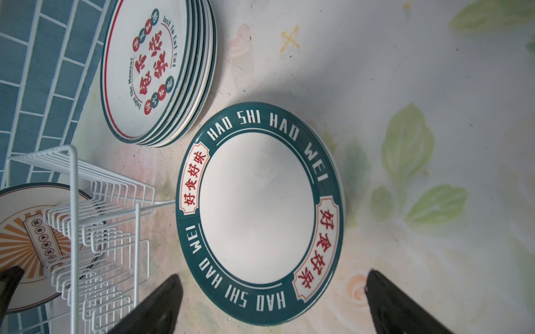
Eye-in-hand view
- From the dish rack near [119, 265] to the yellow cross near [288, 37]: what is the 3D move in camera-relative left/right, up/down and forward/back?
(A) right by 12.0 inches, down by 11.4 inches, back by 6.6 inches (B) left by 12.0 inches, down by 11.4 inches, back by 6.6 inches (C) left by 12.0 inches, up by 11.4 inches, back by 6.6 inches (D) right by 12.0 inches, up by 11.4 inches, back by 6.6 inches
- (D)
- Relative to the dish rack near [119, 265], tell me if the plate near [260, 205] is right or left in the image.
(A) left (B) right
- (B)
- Depth from the camera, the plate near [260, 205] as reference: is the dish rack near [119, 265] farther or closer?
(A) closer (B) farther
- (B)
